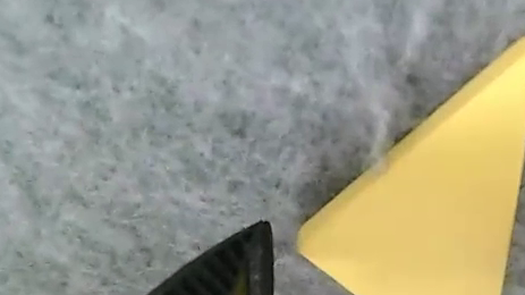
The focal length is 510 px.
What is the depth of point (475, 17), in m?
0.106
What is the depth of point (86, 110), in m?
0.125
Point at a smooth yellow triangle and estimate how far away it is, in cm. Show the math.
Pixel: (414, 237)
Opposite edges: (348, 186), (514, 214)
Size in pixels = sqrt((514 - 348)^2 + (214 - 186)^2) = 168 px
Actual size ≈ 3.7 cm
Depth = focal length * actual size / size in pixels = 510 * 3.7 / 168 = 11.2 cm
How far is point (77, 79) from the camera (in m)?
0.121
